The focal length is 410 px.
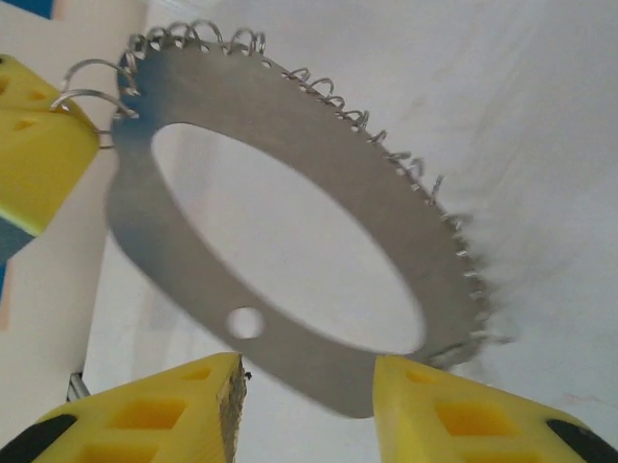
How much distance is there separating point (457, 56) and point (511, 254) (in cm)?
11.2

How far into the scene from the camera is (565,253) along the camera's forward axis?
17.1 centimetres

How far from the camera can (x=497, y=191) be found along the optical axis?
19.7cm

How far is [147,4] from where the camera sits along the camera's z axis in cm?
75.4

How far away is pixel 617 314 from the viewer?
0.510ft

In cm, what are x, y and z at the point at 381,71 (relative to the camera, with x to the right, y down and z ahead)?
(4.7, -10.3, 26.4)

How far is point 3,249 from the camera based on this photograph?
0.442ft

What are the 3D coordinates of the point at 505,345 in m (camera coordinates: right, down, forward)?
(0.088, 0.051, 0.184)

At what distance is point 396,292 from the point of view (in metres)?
0.232

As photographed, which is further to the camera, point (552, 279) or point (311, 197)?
point (311, 197)

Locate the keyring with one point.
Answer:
(196, 91)

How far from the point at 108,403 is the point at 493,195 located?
0.604ft

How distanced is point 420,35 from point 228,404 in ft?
0.780

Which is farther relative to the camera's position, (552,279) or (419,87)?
(419,87)

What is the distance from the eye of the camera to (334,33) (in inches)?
12.01

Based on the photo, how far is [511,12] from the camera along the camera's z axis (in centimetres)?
20.2

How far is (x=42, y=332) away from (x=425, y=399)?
802mm

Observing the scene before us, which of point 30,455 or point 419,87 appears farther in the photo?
point 419,87
